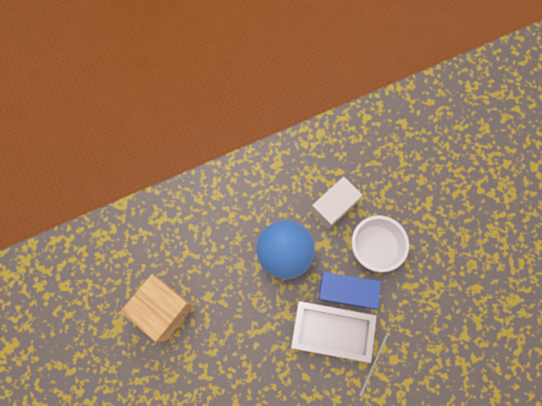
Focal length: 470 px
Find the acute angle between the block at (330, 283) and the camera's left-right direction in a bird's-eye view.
around 9°

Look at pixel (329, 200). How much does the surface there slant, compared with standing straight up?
around 90°

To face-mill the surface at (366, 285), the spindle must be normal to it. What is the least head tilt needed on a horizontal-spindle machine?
around 90°

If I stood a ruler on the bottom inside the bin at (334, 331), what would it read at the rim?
around 0.6 inches

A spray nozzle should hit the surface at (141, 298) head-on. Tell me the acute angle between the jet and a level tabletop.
around 90°

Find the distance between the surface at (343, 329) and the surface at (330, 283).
around 2.1 inches

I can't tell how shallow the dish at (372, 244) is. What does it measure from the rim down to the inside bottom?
around 0.8 inches

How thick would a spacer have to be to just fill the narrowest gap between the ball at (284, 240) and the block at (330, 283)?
around 0.8 inches

